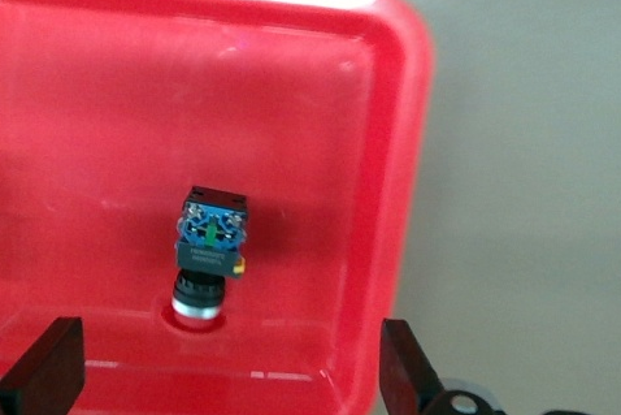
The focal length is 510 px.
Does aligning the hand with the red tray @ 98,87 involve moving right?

No

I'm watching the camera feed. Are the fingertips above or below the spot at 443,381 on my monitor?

Above

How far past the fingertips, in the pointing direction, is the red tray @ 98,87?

0.118 m

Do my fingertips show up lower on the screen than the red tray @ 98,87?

Yes

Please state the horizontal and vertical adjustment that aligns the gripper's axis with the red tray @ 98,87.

Left by 0.081 m, then up by 0.081 m

